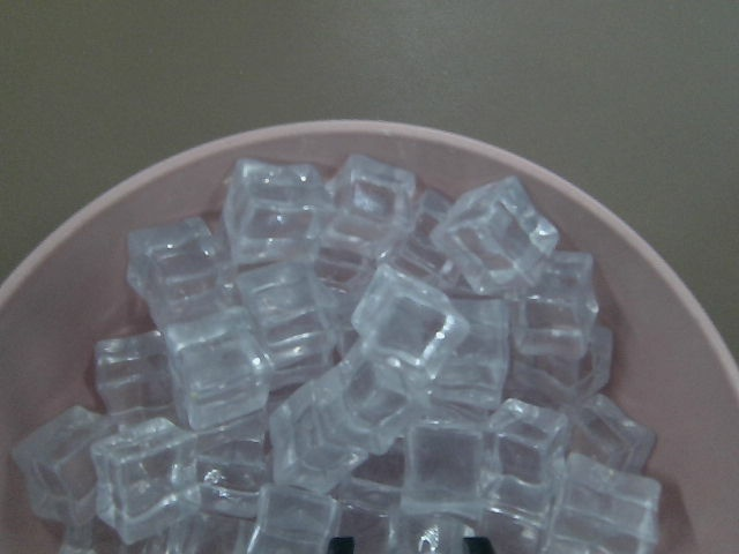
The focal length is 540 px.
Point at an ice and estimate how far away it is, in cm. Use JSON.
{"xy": [52, 456], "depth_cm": 14.4}
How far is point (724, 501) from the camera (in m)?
0.135
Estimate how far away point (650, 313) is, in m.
0.143
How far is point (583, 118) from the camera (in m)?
0.250
